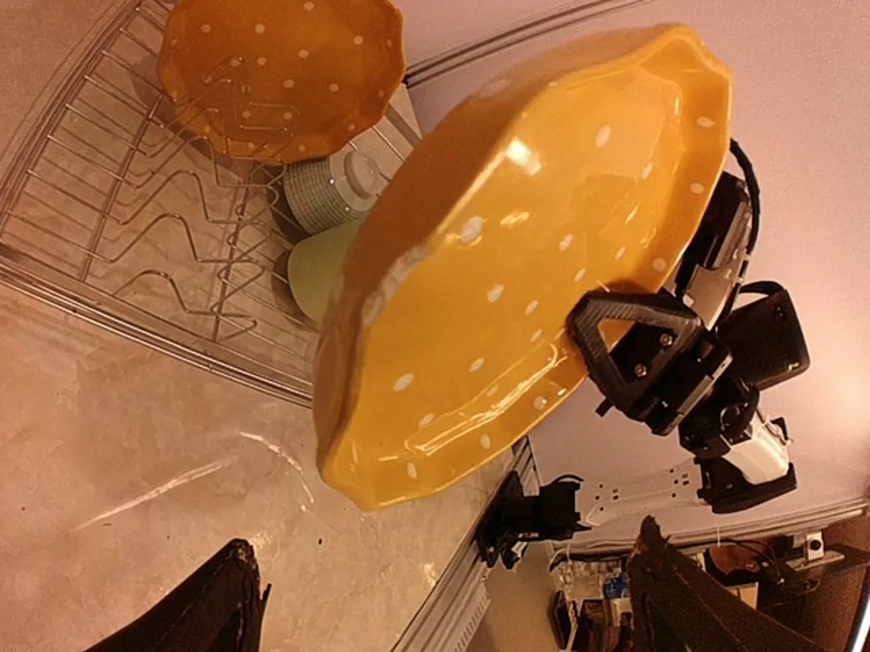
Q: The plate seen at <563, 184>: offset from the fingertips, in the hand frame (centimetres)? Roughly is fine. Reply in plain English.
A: The fingertips need to go 3 centimeters right, 7 centimeters up and 7 centimeters forward.
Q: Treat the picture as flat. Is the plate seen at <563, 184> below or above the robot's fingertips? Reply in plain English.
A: In the picture, the plate seen at <563, 184> is above the robot's fingertips.
